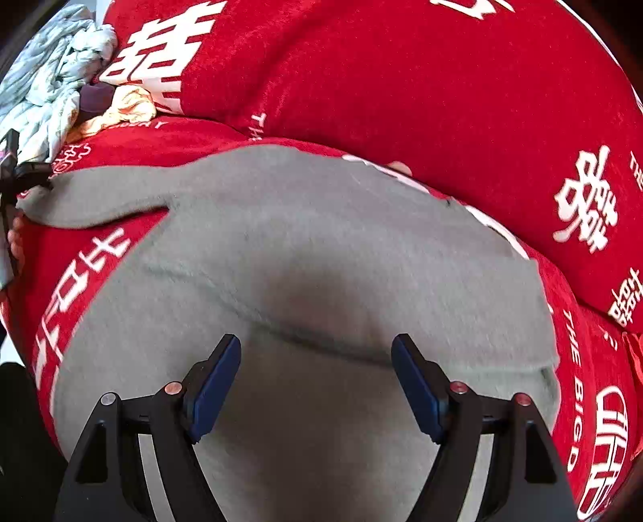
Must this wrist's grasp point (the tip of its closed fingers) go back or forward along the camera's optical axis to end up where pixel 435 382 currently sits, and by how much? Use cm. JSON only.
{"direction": "back", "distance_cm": 5.4}

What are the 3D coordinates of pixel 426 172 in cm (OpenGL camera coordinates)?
(16.8, 15.3, -32.5)

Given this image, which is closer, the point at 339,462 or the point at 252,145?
the point at 339,462

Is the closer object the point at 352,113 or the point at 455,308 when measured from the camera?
the point at 455,308

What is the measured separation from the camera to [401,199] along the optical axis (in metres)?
0.28

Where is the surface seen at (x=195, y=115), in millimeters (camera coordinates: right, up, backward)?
(-240, 318, -377)

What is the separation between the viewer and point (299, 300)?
16.2 cm

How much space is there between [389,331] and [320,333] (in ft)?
0.16

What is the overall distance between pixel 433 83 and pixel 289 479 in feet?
1.36

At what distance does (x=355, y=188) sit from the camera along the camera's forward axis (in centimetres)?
27.3

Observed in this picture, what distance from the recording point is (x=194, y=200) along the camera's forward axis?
0.21 meters

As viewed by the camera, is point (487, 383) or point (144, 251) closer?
point (487, 383)

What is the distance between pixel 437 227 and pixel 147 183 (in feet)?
1.16

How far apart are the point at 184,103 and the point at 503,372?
2.020 feet

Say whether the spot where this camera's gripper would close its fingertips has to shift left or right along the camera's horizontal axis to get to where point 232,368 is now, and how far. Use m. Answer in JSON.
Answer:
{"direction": "left", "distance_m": 0.038}

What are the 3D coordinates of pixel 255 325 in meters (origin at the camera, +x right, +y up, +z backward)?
(-0.038, -0.032, -0.150)

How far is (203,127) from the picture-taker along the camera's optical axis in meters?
0.38

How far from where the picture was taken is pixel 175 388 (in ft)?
0.23

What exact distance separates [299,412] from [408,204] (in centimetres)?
25.3

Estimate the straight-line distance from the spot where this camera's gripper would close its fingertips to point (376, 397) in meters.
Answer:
0.05

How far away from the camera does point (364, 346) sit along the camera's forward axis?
0.15 m

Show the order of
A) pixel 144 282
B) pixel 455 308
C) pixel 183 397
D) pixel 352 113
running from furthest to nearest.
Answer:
pixel 352 113 → pixel 455 308 → pixel 144 282 → pixel 183 397

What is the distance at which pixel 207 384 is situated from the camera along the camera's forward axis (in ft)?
0.25

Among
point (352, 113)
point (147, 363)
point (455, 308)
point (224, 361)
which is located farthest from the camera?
point (352, 113)

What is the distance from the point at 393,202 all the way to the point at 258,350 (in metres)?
0.22

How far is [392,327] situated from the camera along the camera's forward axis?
16.3 centimetres

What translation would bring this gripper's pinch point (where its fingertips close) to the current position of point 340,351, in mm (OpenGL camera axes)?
(14, -11, -18)
